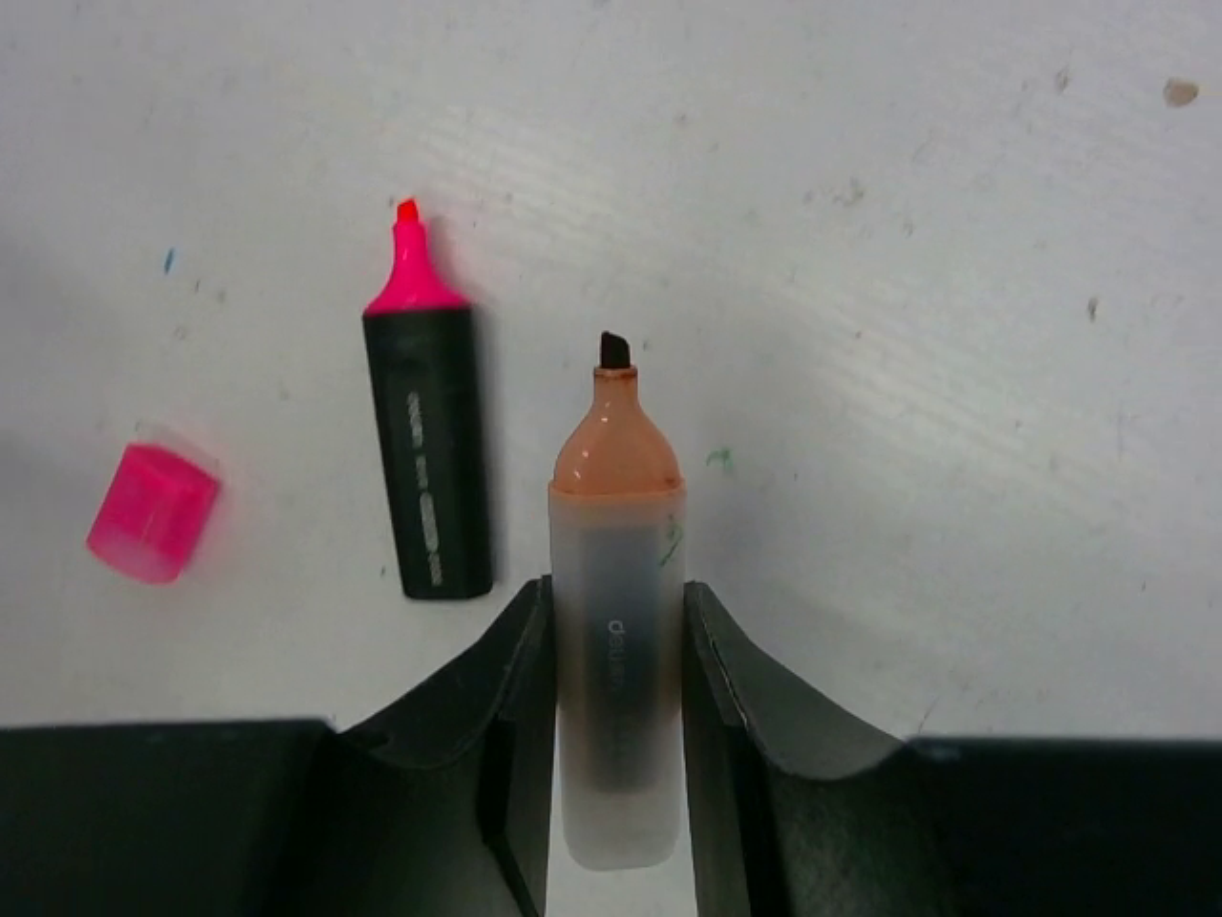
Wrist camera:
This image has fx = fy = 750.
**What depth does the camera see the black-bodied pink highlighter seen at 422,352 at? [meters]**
Depth: 0.177 m.

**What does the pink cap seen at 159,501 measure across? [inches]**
1.0 in

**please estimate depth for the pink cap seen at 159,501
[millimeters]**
Around 198 mm.

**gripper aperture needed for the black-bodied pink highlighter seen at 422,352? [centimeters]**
I'd estimate 2.5 cm.

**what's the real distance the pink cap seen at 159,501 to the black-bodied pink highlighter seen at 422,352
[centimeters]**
It's about 8.7 cm.

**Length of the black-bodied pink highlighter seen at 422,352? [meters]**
0.097 m end to end.

